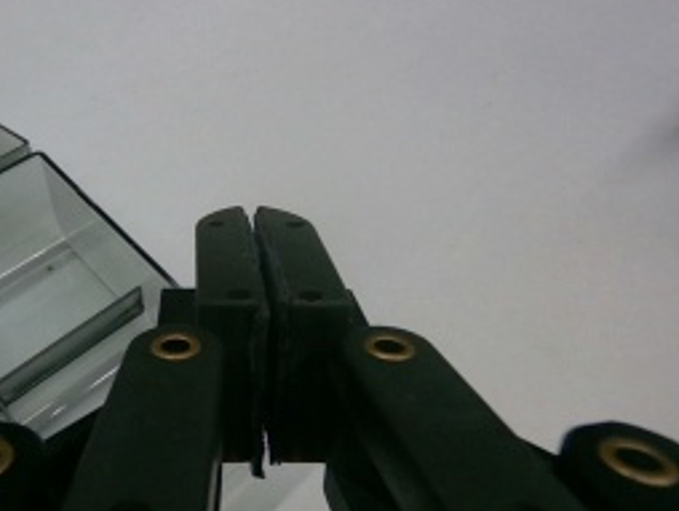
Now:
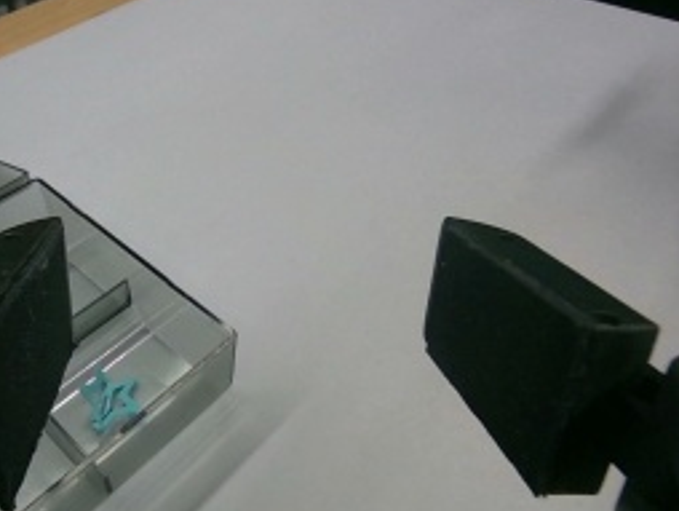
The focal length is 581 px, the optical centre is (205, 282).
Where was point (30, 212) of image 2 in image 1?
[28, 195]
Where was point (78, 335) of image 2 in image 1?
[83, 346]
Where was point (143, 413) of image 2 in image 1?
hidden
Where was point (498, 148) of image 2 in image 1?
[571, 144]
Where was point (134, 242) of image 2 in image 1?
[148, 228]
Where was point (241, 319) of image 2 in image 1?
hidden
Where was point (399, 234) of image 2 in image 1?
[455, 243]
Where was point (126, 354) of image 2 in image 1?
hidden
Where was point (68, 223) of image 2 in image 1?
[73, 209]
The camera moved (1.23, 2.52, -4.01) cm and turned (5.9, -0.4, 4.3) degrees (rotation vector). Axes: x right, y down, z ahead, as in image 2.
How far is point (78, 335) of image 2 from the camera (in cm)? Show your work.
In image 1: (83, 346)
Lens distortion: small
With the camera's turn undone = (83, 346) rotated by (-5.9, 0.4, -4.3) degrees = (93, 416)
Disparity in y = 416 - 335 = 81 px
Pixels from centre = 416 - 282 = 134 px
Depth = (focal length × move down - pixels from centre × move ahead) / disparity = (581 × 2.52 - 134 × (-4.01)) / 81 = (1464.12 - (-537.34)) / 81 = 2001.46 / 81 = 24.7 cm
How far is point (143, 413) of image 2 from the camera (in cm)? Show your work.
In image 1: hidden, so can't triangulate
Depth by eye ≈ 18.5 cm
